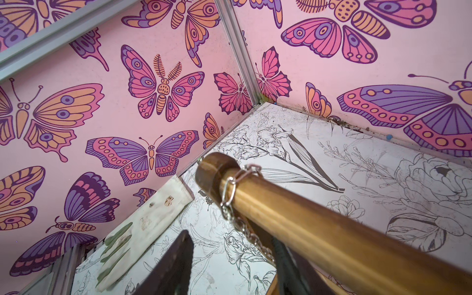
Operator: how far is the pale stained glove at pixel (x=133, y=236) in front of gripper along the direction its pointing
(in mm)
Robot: about 208 millimeters
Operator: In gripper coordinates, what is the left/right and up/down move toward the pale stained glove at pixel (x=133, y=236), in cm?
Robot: 24.5 centimeters left, 28.4 centimeters down
